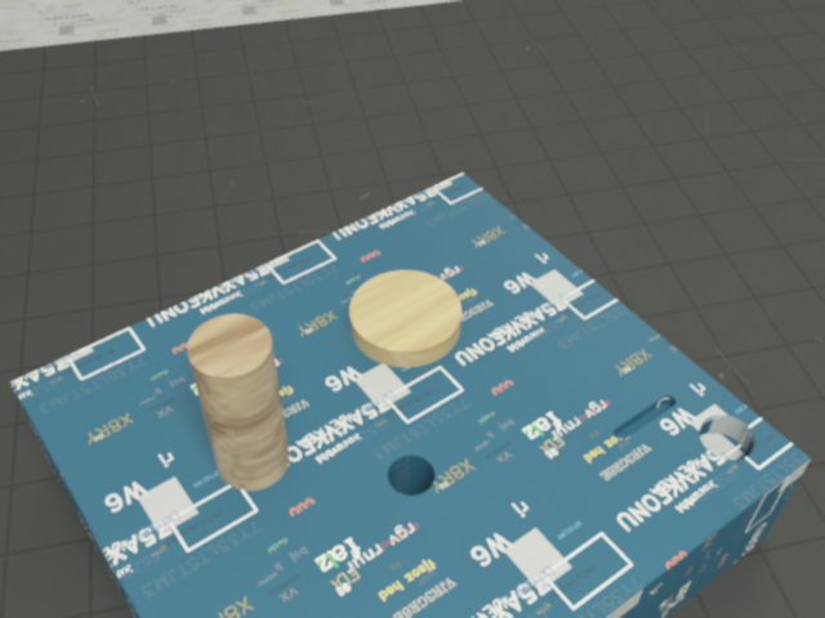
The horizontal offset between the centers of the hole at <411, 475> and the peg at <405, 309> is 5.3 centimeters.
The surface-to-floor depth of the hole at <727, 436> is 0.8 centimeters.
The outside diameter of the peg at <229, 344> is 1.9 centimeters.
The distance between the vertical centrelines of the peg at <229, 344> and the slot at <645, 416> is 10.6 centimeters.
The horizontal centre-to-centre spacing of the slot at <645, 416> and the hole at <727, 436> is 2.2 centimeters.
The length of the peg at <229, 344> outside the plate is 4.6 centimeters.
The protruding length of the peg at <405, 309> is 0.7 centimeters.
